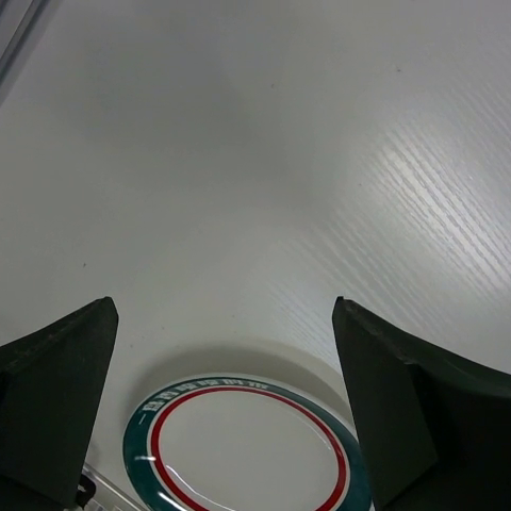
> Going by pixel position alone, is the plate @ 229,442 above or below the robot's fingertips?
below
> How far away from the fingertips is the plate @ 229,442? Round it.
approx 22 centimetres
